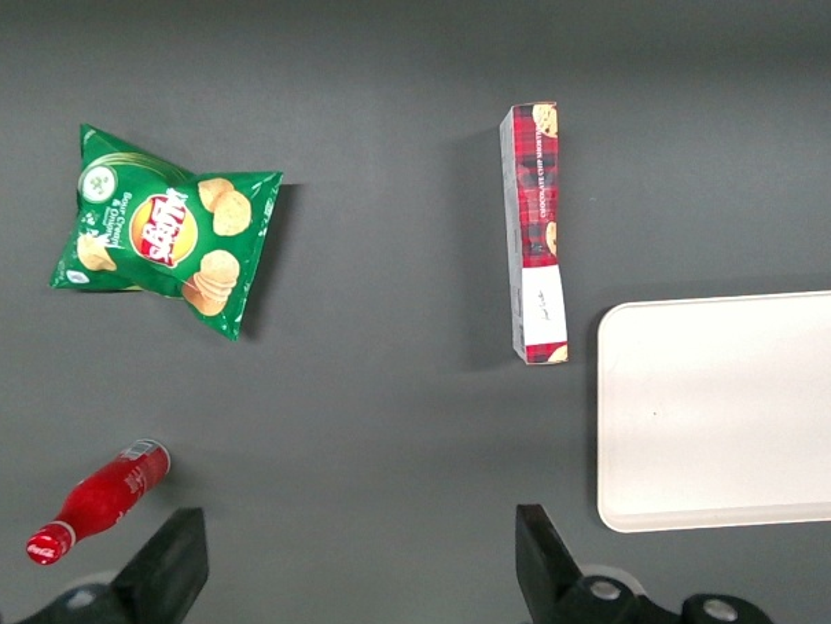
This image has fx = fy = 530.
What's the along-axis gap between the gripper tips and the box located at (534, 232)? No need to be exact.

13in

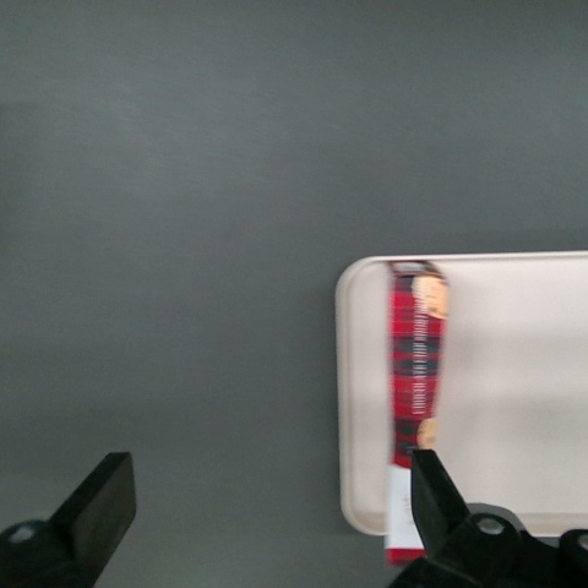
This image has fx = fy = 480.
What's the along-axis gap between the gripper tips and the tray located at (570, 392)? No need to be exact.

9in

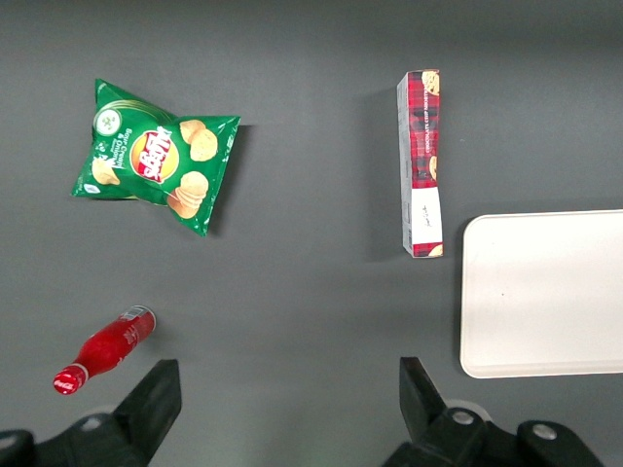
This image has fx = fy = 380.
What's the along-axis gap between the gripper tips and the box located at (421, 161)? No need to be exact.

13in

